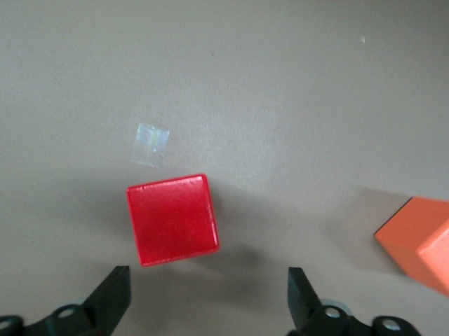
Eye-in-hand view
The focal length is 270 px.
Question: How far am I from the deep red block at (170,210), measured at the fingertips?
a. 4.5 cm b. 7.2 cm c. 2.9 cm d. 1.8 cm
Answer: a. 4.5 cm

